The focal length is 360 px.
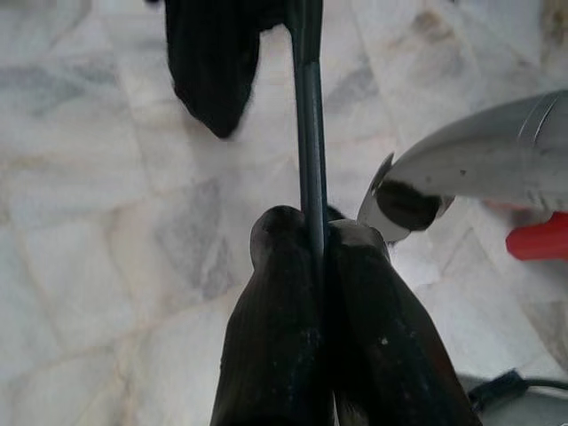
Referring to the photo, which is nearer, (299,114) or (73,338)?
(299,114)

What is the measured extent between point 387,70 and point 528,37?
1.472 feet

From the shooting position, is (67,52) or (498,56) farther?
(498,56)

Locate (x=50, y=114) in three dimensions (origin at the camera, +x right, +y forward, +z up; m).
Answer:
(-0.498, 0.751, 0.209)

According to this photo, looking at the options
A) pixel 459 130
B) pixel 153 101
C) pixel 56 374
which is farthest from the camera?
pixel 153 101

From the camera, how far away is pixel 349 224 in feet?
0.274

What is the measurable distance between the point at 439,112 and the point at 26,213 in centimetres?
97.1

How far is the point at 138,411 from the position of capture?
672mm

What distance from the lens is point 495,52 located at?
0.977 m

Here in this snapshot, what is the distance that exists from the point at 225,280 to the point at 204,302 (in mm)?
61

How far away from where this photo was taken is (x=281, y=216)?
0.292 feet

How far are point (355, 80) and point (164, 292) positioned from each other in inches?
26.52

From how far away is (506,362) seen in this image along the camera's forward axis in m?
0.852

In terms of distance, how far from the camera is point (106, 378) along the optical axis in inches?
26.57

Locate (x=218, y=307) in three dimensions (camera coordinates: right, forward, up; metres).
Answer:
(-0.139, 0.737, -0.194)

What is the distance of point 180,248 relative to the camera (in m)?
0.745

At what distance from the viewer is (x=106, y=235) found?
723mm

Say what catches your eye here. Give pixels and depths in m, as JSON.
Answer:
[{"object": "thin bar", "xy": [308, 133], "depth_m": 0.083}]
